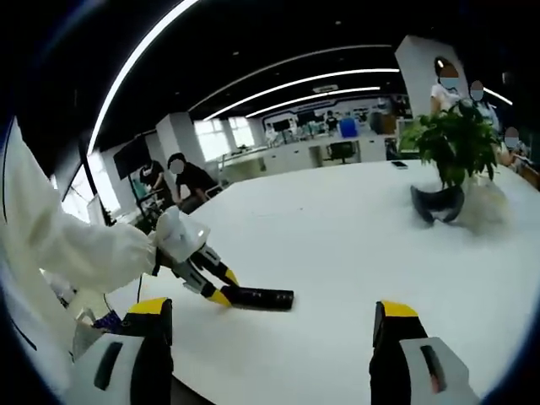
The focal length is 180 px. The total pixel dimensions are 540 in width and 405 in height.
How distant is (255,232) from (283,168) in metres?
2.197

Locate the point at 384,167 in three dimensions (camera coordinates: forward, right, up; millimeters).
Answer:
(780, 597, 257)

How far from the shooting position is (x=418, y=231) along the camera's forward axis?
1.070ft

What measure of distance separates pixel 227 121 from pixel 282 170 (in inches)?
130.09

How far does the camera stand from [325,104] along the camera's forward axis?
13.701 ft

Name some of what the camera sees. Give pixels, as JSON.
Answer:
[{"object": "potted green plant", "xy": [456, 148]}]

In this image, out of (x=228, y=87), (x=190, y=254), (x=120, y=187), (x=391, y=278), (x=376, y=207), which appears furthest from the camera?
(x=228, y=87)

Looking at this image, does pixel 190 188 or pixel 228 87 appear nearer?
pixel 190 188

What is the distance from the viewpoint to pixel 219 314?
30.3 cm

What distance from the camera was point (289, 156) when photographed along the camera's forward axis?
2505 millimetres

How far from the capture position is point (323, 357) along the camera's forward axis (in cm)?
18.3

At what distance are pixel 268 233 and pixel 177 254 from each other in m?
0.337

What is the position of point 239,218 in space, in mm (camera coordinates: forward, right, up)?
(701, -128, -11)

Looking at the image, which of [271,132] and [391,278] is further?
[271,132]

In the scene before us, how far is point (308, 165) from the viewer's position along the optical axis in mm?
2463

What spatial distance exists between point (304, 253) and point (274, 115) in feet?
18.031

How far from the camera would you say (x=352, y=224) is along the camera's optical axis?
0.447 m

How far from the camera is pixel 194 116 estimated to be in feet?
12.427
